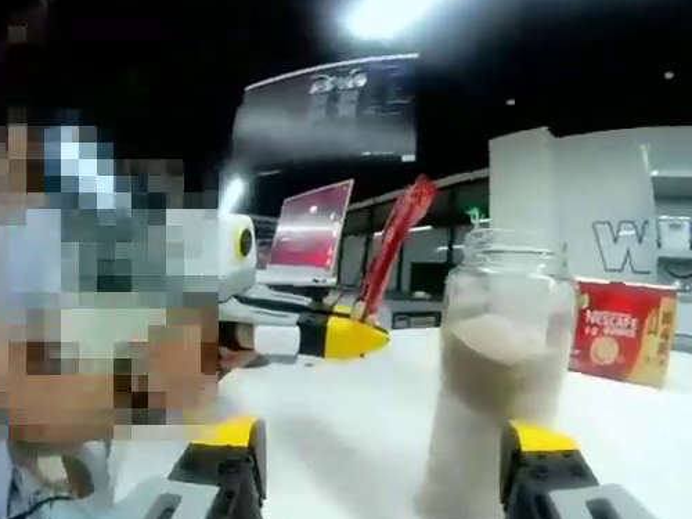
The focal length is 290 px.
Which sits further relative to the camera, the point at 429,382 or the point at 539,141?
the point at 539,141

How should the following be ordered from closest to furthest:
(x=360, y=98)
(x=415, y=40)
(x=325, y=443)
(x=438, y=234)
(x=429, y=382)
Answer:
(x=325, y=443) → (x=429, y=382) → (x=360, y=98) → (x=415, y=40) → (x=438, y=234)

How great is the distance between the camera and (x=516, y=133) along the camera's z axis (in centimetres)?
246.5

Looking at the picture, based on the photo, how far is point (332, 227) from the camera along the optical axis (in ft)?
2.351

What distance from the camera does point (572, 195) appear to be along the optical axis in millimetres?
2112

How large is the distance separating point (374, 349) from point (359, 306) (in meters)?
0.034

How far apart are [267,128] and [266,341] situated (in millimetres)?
805

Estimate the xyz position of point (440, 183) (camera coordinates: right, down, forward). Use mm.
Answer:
(1393, -1170, 4138)

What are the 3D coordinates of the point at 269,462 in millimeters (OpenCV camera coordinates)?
(-62, 146, 172)

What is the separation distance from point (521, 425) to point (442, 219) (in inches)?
169.00

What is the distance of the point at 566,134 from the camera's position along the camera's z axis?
7.062ft

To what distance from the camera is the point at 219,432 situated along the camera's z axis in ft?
0.290

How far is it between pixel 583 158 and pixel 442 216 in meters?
2.304

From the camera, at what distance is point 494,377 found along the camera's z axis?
11.0 centimetres

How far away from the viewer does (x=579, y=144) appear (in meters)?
2.029

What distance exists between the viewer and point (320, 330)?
0.661 feet

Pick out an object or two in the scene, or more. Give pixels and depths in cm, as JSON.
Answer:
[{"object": "jar", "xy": [493, 374], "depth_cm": 11.1}, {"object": "laptop screen", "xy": [310, 227], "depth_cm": 79.5}]
